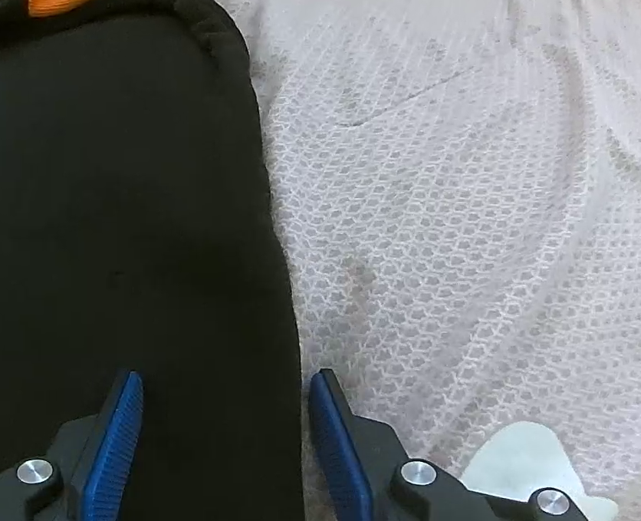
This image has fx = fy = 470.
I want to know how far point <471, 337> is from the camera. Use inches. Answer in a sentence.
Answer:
In camera coordinates, point <471, 337> has a depth of 4.8in.
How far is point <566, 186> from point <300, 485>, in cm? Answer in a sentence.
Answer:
In the real scene, point <566, 186> and point <300, 485> are separated by 12.9cm, point to point.
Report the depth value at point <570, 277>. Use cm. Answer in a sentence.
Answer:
From where the picture was taken, point <570, 277> is about 13.3cm away.
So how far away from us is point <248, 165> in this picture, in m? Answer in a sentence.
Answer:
The camera sees point <248, 165> at a depth of 0.147m.
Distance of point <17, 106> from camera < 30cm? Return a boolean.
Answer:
true
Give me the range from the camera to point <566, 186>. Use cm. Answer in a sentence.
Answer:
Along the camera's viewing axis, point <566, 186> is 15.0cm out.
